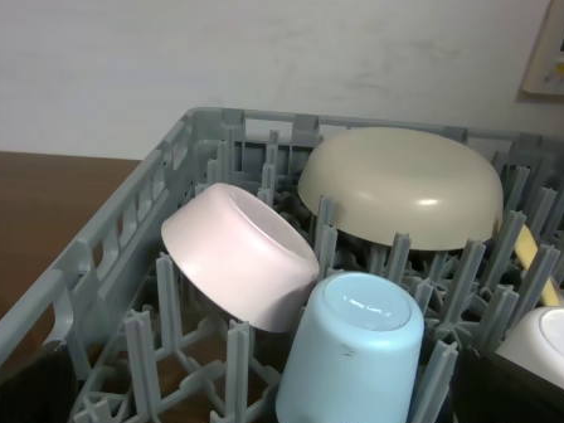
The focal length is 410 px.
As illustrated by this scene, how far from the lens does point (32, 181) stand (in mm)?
530

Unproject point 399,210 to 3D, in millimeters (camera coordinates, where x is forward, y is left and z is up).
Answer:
(343, -97, 1)

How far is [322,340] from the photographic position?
19.6cm

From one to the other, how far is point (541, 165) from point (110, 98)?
589mm

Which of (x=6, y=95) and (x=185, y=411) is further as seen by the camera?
(x=6, y=95)

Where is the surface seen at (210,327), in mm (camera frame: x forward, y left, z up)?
(310, 55, -89)

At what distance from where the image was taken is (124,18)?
529 mm

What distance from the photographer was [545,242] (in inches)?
17.61

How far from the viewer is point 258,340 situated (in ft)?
0.967

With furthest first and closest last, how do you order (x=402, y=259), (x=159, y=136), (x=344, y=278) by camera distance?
(x=159, y=136) > (x=402, y=259) > (x=344, y=278)

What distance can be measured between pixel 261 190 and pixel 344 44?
0.232 metres

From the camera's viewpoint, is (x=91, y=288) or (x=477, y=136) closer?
(x=91, y=288)

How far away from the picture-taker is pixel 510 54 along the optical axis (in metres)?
0.560

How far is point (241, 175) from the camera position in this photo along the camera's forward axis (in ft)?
1.809

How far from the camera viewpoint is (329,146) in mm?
414

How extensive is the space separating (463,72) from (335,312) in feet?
1.626

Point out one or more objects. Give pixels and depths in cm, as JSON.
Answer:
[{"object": "blue cup", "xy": [350, 354], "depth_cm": 19.0}]

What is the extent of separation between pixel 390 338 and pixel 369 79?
18.07 inches
